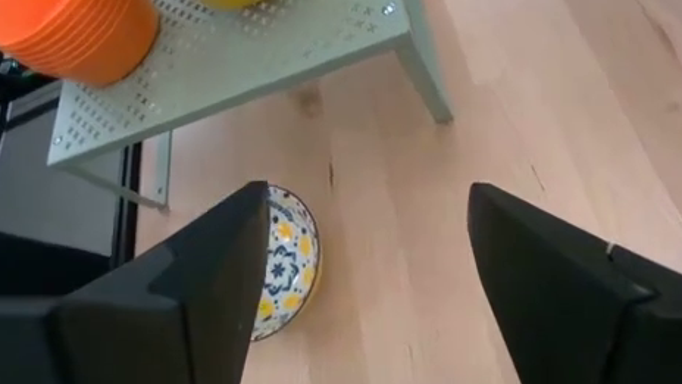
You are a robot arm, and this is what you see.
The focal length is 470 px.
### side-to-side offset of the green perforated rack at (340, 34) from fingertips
left by 1 millimetre

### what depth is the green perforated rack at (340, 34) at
around 326 millimetres

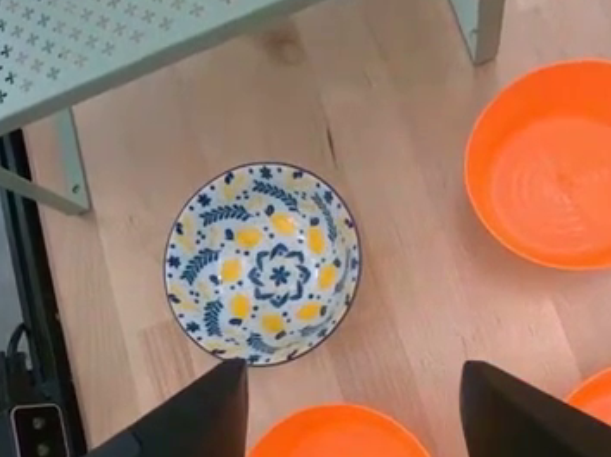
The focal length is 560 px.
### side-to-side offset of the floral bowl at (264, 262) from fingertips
left by 39 millimetres

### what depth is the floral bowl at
around 384 millimetres

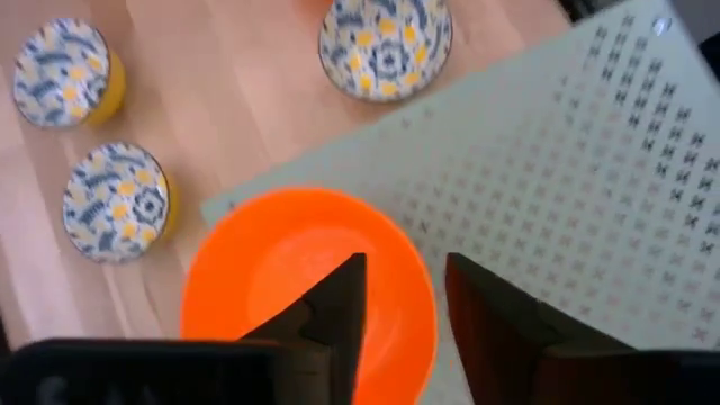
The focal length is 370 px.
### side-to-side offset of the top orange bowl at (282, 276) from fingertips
left by 54 millimetres

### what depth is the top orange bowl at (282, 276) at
around 199 millimetres

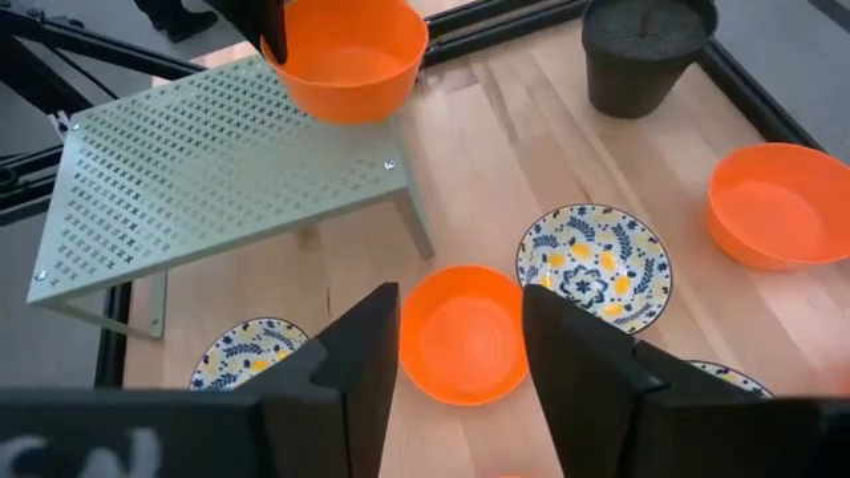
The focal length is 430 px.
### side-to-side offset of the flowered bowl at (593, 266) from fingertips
right by 149 millimetres

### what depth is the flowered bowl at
around 407 millimetres

